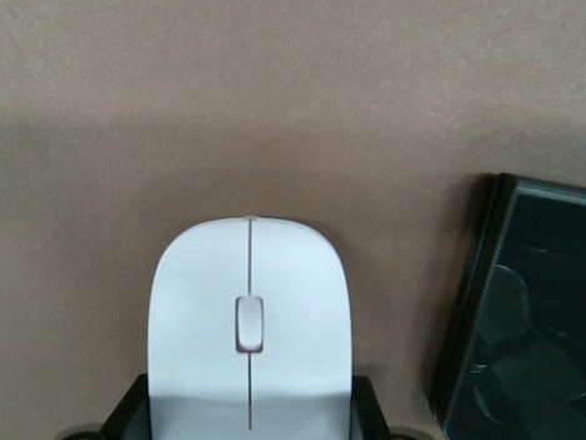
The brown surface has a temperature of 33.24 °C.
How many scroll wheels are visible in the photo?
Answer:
One scroll wheel.
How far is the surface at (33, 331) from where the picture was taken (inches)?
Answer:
5.8 inches
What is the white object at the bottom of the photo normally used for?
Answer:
It is normally used to move a pointer and select items on a computer screen.
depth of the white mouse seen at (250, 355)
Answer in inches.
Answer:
5.4 inches
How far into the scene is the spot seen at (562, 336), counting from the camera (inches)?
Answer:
5.5 inches
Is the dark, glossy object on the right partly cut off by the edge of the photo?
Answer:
Yes, it is.
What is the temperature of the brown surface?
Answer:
The temperature of the brown surface is 33.24 °C.
